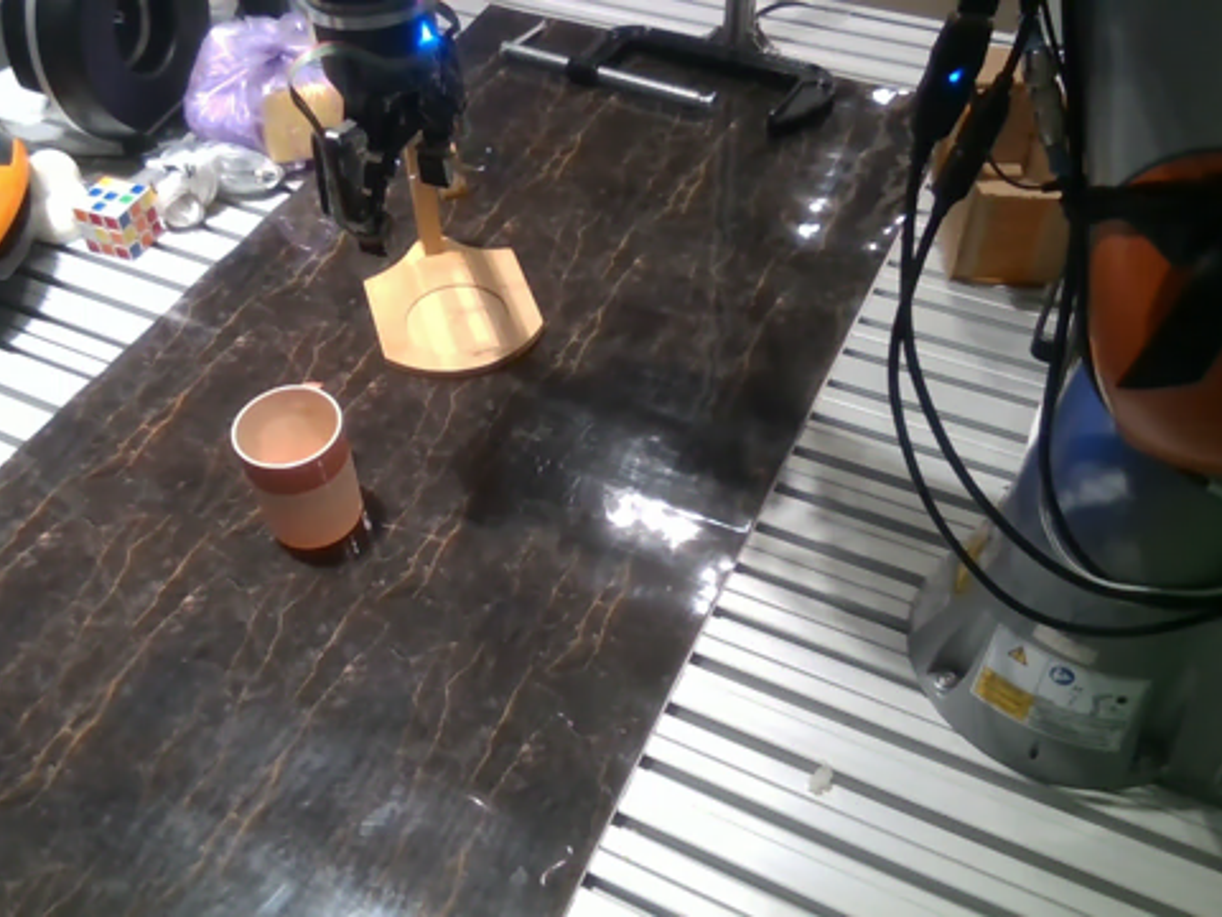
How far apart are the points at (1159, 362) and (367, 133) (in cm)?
47.6
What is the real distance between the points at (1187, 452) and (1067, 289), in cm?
9.0
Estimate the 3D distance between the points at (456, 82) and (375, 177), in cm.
10.6
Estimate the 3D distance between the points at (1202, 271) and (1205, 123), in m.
0.057
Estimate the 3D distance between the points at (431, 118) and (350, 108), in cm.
7.2
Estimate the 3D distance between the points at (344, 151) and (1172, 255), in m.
0.464
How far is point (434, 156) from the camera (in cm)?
84.0
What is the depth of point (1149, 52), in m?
0.454
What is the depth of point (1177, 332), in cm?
47.7
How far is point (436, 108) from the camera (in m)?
0.788
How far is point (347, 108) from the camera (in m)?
0.732
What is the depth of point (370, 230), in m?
0.782
